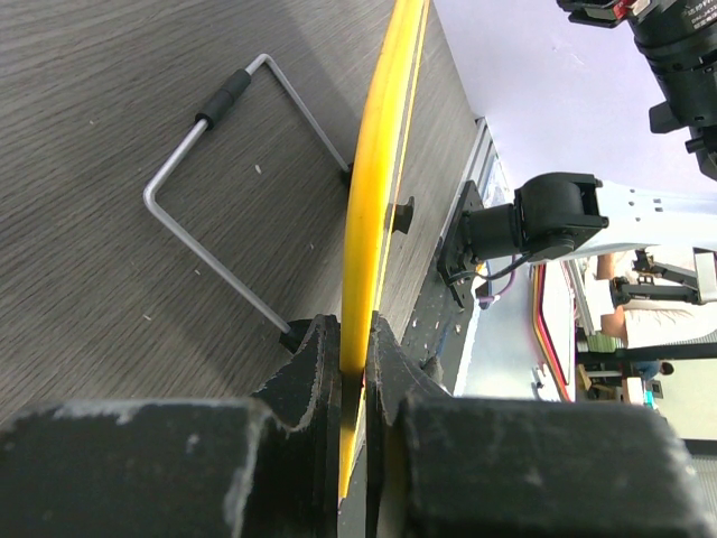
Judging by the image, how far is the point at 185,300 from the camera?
0.677 feet

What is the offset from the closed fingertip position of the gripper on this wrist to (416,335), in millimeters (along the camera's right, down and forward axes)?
(55, 41, 256)

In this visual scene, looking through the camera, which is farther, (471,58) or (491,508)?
(471,58)

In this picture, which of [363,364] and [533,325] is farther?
[533,325]

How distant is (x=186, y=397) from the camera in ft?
0.649

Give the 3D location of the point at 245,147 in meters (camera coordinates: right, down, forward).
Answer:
(-0.067, -0.073, 0.258)

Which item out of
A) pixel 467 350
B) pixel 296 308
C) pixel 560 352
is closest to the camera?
pixel 296 308

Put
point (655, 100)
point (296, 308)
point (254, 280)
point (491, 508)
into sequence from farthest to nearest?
point (655, 100) → point (296, 308) → point (254, 280) → point (491, 508)

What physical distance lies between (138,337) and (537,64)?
0.689m

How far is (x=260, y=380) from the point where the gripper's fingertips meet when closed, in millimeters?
109

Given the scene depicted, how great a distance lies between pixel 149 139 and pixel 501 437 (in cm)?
21.7

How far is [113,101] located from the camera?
0.192 metres

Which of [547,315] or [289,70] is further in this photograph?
[547,315]

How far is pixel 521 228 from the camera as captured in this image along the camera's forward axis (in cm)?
49.2

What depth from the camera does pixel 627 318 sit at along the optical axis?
1448 mm

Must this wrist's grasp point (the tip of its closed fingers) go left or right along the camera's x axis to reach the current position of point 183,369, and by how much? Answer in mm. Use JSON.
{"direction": "left", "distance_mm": 77}

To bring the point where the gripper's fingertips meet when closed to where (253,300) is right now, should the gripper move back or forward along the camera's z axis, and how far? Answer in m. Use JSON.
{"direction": "forward", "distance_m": 0.091}

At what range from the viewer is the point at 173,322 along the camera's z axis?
19.9cm

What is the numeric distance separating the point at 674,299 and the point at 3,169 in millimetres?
1707

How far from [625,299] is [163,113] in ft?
5.185

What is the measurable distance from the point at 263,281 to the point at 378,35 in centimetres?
32.5

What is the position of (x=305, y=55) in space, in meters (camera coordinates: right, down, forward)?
(-0.041, -0.161, 0.327)

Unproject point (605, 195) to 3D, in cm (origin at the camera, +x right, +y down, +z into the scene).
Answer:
(26.0, -8.0, 46.1)

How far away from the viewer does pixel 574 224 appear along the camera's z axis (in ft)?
1.469

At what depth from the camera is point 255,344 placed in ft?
0.784

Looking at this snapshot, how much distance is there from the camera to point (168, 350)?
0.195 meters

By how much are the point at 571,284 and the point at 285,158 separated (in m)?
1.184
